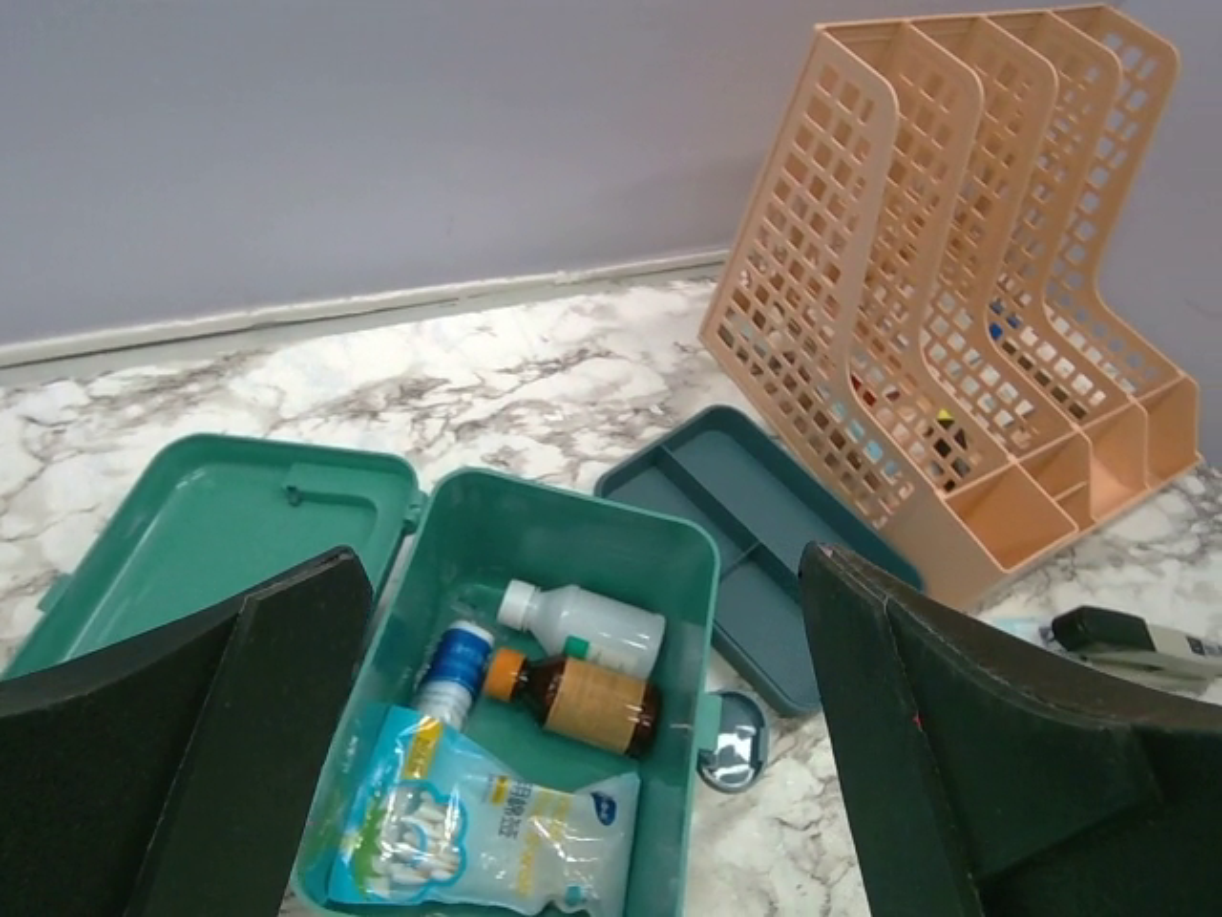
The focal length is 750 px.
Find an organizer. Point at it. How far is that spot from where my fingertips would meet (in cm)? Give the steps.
Where the fingertips would meet: pixel (581, 561), depth ≈ 14.9 cm
Organizer: pixel (909, 314), depth ≈ 57.2 cm
Forward = object depth - fingertip depth = 57.2 - 14.9 = 42.3 cm
Right of the fingertips ≈ 23.1 cm
Down from the fingertips ≈ -13.7 cm
Distance = sqrt(forward^2 + right^2 + down^2) = sqrt(42.3^2 + 23.1^2 + (-13.7)^2) = 50.1 cm
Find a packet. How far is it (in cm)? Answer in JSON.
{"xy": [447, 830], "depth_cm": 37.0}
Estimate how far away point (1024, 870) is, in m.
0.071
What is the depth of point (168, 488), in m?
0.419
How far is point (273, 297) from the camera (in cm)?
60.0
